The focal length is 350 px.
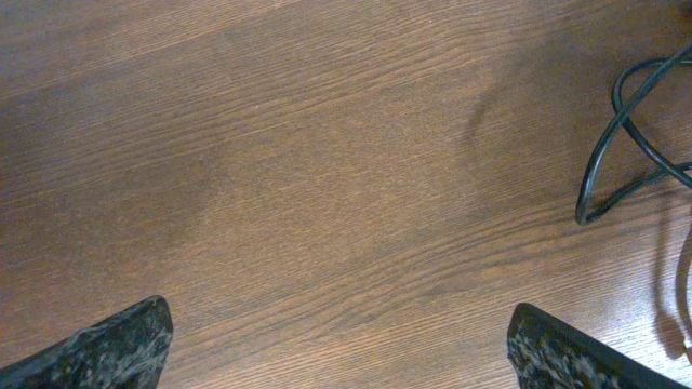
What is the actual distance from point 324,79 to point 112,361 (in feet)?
0.86

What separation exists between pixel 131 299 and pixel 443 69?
31.4 centimetres

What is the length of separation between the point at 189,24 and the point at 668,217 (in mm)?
422

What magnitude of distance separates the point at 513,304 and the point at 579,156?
0.412 ft

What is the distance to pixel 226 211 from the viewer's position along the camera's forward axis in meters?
0.28

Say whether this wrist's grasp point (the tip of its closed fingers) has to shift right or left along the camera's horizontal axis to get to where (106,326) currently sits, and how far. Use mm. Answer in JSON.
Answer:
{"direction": "left", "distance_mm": 49}

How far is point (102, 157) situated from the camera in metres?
0.30

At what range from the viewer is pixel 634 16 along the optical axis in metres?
0.29

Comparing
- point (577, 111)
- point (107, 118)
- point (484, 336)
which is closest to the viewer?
point (484, 336)

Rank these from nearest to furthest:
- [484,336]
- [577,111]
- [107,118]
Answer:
[484,336] < [577,111] < [107,118]

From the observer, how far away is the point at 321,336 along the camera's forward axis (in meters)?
0.26

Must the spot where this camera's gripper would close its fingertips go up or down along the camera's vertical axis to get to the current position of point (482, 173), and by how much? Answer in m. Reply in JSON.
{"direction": "up", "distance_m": 0.051}

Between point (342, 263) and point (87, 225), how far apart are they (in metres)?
0.22

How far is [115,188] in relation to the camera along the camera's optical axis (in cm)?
29.4

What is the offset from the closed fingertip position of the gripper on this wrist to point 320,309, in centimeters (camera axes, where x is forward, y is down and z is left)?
(17.0, 5.3, 1.9)

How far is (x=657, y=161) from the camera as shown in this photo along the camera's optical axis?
0.24 meters

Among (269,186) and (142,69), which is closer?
(269,186)

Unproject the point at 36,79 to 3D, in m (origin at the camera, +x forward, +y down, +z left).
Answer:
(0.318, -0.106, 0.284)

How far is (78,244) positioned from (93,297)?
0.152 ft

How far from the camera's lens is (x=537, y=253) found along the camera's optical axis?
0.26 meters

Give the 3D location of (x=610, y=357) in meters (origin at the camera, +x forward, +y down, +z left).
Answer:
(0.065, 0.030, -0.050)

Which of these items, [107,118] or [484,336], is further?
[107,118]

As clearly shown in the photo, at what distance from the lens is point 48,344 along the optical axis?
0.903 ft

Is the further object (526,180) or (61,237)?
(61,237)

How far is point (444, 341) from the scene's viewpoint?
25.5 centimetres

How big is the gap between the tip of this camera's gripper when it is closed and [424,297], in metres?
0.18

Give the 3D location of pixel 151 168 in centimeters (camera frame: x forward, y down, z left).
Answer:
(29.4, -2.3, 16.4)
